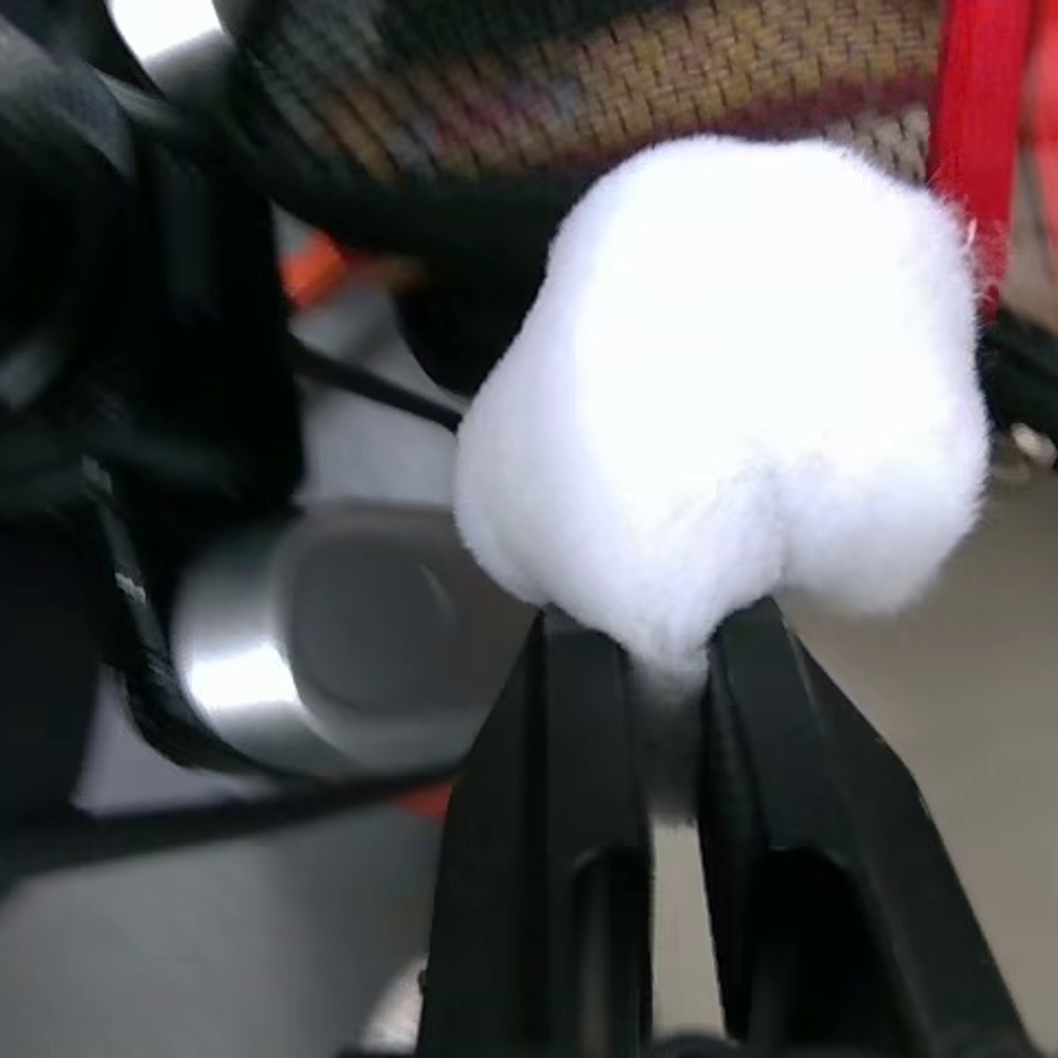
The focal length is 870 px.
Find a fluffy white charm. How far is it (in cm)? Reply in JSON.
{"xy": [730, 375], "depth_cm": 7.6}
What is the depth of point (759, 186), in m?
0.083
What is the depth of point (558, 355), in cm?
7.7
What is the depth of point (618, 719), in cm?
6.7
